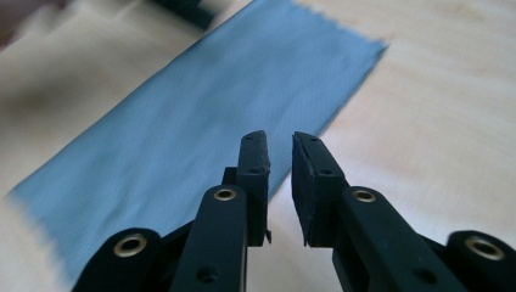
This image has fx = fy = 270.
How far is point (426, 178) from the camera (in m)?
0.143
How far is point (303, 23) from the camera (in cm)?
22.2
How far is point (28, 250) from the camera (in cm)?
13.6
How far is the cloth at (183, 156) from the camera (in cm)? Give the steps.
Real span ≈ 24.4 cm
Opposite edges: (59, 255), (347, 29)
Apparent span = √((347 - 59)² + (255 - 29)²) = 366 px
Distance = focal length · real span / apparent span = 270 · 24.4 / 366 = 18.0 cm
